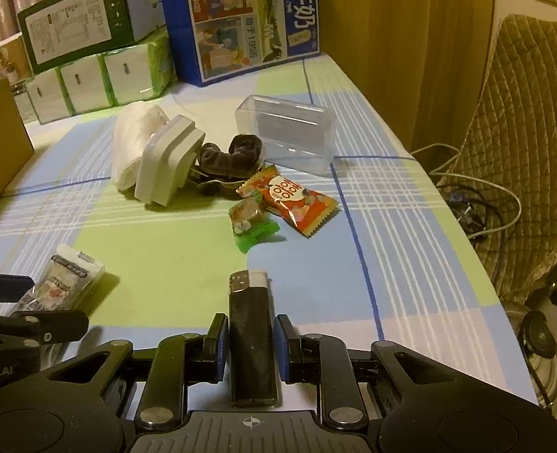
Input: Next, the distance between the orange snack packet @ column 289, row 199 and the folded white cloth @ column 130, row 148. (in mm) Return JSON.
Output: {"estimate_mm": 137}
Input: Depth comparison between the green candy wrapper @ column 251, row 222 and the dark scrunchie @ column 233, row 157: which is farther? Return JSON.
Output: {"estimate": "dark scrunchie"}
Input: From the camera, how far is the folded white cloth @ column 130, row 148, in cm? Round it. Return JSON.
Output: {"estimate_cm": 24}
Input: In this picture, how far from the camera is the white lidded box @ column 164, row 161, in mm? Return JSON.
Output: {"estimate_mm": 226}
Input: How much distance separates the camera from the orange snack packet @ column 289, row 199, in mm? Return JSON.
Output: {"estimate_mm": 238}
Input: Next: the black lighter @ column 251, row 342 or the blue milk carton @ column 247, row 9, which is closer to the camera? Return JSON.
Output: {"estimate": "black lighter"}
